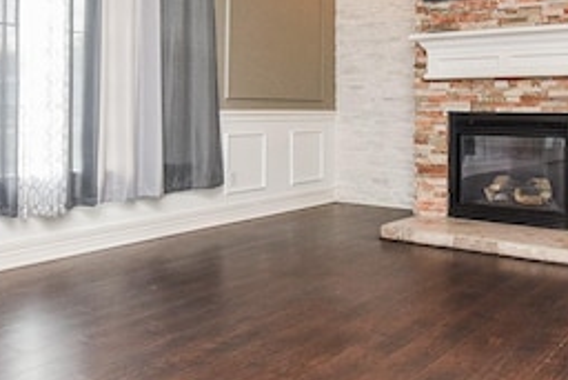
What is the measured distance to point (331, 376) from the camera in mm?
2425

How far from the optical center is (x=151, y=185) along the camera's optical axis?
4.69 m

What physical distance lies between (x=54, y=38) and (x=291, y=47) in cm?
253

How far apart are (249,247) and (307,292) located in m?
1.16

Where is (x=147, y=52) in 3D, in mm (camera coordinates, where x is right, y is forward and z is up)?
(-972, 4568, 1004)

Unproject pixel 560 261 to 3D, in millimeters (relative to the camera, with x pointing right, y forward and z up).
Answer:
(1742, 3992, -432)

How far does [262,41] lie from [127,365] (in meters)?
3.72

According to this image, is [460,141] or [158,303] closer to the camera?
[158,303]

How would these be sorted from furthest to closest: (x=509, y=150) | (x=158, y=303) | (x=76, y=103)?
(x=509, y=150) > (x=76, y=103) > (x=158, y=303)

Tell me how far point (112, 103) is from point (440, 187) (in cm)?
265

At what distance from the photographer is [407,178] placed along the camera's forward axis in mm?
6279

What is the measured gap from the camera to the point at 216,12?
5.20m

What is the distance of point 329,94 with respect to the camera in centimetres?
650

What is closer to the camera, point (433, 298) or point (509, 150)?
point (433, 298)

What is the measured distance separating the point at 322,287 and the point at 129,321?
1050mm

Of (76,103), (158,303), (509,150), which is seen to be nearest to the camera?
(158,303)

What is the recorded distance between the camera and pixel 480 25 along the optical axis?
4.85m

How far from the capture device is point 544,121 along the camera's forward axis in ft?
15.2

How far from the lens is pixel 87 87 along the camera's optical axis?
13.9 feet

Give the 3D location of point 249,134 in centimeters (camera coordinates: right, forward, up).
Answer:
(-29, 564, 51)

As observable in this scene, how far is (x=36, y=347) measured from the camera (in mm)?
2760

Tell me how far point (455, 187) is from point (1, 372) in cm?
367

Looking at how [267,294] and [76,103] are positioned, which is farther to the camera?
[76,103]
